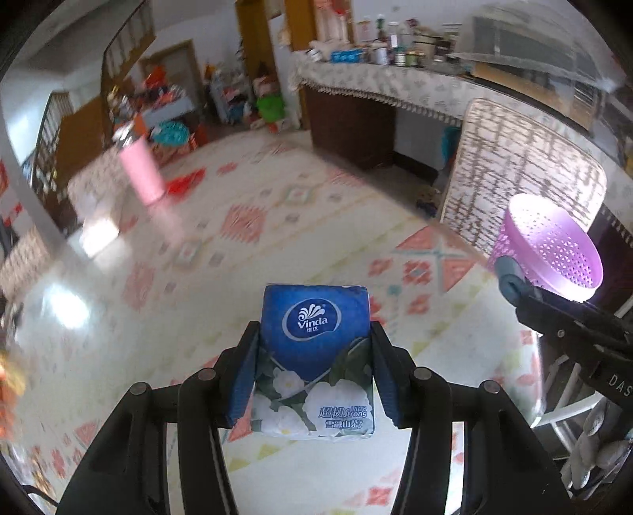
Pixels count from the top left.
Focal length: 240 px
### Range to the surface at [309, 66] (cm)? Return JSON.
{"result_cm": 119.3}

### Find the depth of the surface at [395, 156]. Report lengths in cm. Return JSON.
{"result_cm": 180.1}

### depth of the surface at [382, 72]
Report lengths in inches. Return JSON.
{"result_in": 33.6}

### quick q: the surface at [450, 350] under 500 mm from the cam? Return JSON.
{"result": true}

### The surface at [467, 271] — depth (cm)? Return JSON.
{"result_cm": 23.8}

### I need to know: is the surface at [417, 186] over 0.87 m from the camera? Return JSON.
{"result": true}

